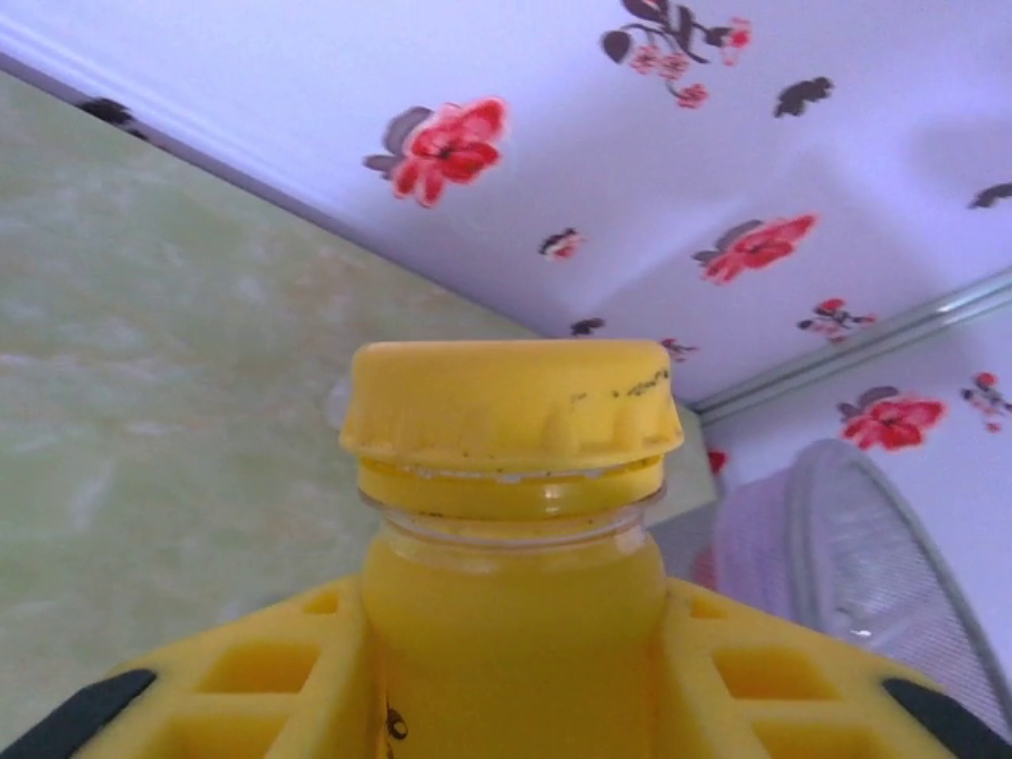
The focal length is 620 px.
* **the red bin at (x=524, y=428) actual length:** not visible
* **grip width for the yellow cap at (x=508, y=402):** 0.02m
